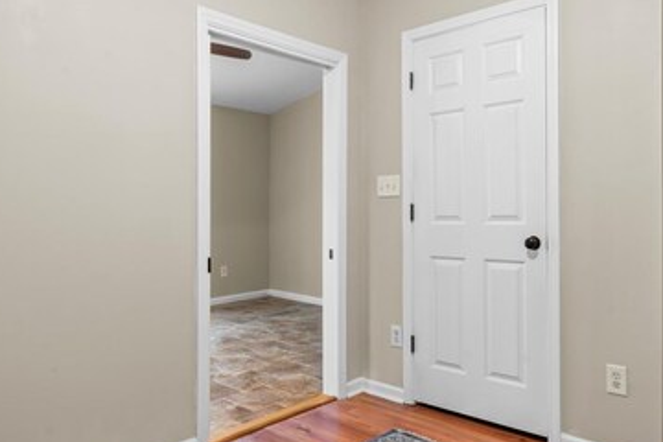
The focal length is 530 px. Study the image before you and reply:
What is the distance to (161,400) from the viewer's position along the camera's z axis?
2432 millimetres

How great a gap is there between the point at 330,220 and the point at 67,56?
168cm

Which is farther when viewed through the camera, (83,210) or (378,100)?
(378,100)

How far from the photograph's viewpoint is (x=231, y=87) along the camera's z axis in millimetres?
6319

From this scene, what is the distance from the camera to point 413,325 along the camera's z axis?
123 inches

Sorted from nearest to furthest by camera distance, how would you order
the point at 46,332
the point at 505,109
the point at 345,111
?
the point at 46,332, the point at 505,109, the point at 345,111

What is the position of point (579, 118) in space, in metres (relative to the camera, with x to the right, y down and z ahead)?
(1.18, -0.49, 2.44)

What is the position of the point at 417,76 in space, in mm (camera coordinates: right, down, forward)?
(511, -853, 3071)

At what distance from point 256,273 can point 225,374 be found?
3542 mm

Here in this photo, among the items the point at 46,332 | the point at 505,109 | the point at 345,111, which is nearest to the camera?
the point at 46,332

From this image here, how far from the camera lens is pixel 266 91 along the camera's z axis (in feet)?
21.6

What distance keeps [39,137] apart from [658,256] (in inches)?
101

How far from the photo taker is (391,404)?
316 centimetres

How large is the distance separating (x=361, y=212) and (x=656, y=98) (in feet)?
5.69

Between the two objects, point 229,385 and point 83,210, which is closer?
point 83,210

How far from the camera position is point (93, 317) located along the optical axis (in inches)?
87.0

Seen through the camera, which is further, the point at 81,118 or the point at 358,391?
the point at 358,391

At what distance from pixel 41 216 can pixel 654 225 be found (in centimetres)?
251

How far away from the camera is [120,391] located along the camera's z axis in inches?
90.5

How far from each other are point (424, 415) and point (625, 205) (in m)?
1.56

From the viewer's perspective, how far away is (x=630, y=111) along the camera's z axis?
2292 millimetres

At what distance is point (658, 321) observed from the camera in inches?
87.7

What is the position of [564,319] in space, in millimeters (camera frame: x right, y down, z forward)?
(1135, 476, 2515)
